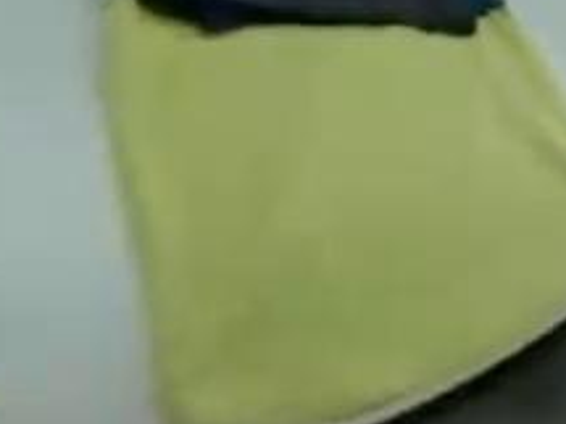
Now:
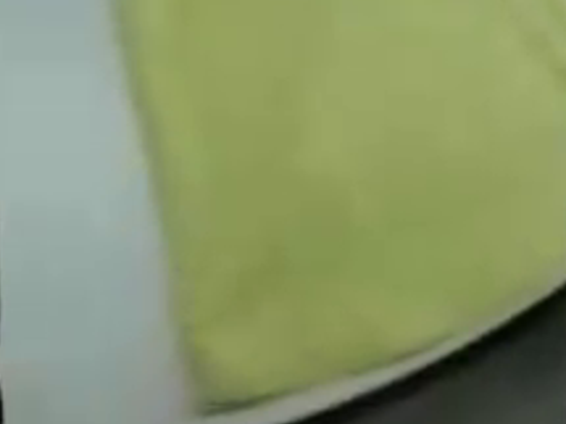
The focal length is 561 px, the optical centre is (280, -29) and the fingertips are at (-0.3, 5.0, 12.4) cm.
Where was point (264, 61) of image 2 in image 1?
[241, 136]
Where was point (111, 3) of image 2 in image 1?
[94, 79]
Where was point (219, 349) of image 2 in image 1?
[197, 397]
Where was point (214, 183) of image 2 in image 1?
[194, 247]
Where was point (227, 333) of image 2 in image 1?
[205, 382]
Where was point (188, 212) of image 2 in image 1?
[167, 274]
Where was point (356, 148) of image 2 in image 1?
[334, 217]
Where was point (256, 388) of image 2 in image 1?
out of view
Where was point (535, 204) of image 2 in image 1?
[515, 265]
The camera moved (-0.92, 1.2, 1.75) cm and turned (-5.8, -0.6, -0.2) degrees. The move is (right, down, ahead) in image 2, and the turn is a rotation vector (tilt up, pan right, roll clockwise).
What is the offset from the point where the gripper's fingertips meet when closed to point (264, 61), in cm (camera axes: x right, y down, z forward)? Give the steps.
Match in image 1: (241, 136)
Lens distortion: small
With the camera's turn undone = (241, 136) rotated by (5.8, 0.6, 0.2) degrees = (247, 76)
Disparity in x = 247 - 264 = -17 px
Pixels from centre = 247 - 280 = -33 px
Depth = (focal length * move right - pixels from centre * move ahead) / disparity = (561 * (-0.92) - (-33) * 1.75) / (-17) = (-516.12 - (-57.75)) / (-17) = -458.37 / (-17) = 27.0 cm
Right of the camera = (x - centre x) * depth / focal length = (264 - 280) * 27.0 / 561 = -0.8 cm
Down from the camera = (y - centre y) * depth / focal length = (61 - (-29)) * 27.0 / 561 = 4.3 cm
From the fingertips = (right, down, depth) - fingertips = (-0.8, 4.3, 27.0) - (-0.3, 5.0, 12.4) = (-0.5, -0.7, 14.6) cm
Between the fingers? no
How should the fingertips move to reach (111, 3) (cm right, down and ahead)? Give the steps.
Match in image 1: (94, 79)
Lens distortion: too large to triangulate
Estimated depth: about 25.6 cm
Right of the camera: about -7.9 cm
Down from the camera: about 1.6 cm
From the fingertips = (right, down, depth) - fingertips = (-7.9, 1.6, 25.6) - (-0.3, 5.0, 12.4) = (-7.6, -3.4, 13.2) cm
Between the fingers? no
